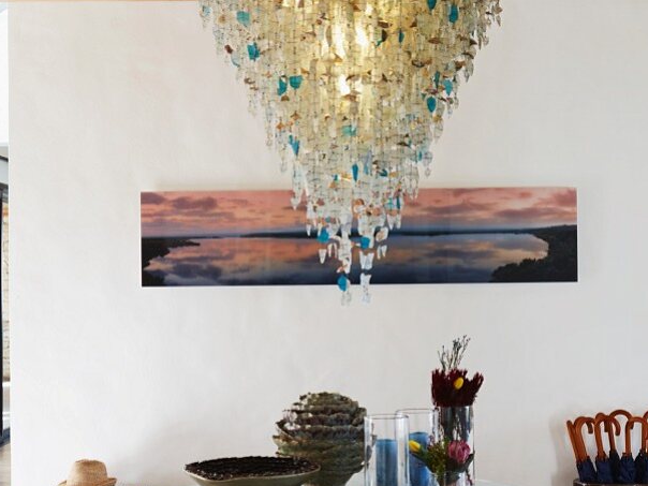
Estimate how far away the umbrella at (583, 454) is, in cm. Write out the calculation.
Edge pixels: (577, 417), (591, 483)
Actual span ≈ 28.3 cm
Span in the image = √((591 − 577)² + (483 − 417)²) = 67 px
Focal length ≈ 1100 px
Depth = focal length × actual span / span in the image = 1100 × 28.3 / 67 = 464.6 cm
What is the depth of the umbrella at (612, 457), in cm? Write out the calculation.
Edge pixels: (608, 415), (608, 483)
Actual span ≈ 28.4 cm
Span in the image = 483 − 415 = 68 px
Depth = focal length × actual span / span in the image = 1100 × 28.4 / 68 = 459.4 cm
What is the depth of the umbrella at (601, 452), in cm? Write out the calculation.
Edge pixels: (601, 413), (604, 483)
Actual span ≈ 29.1 cm
Span in the image = √((604 − 601)² + (483 − 413)²) = 70 px
Depth = focal length × actual span / span in the image = 1100 × 29.1 / 70 = 457.3 cm
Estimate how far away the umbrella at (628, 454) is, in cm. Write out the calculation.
Edge pixels: (631, 415), (630, 483)
Actual span ≈ 28.0 cm
Span in the image = √((631 − 630)² + (483 − 415)²) = 68 px
Depth = focal length × actual span / span in the image = 1100 × 28.0 / 68 = 452.9 cm
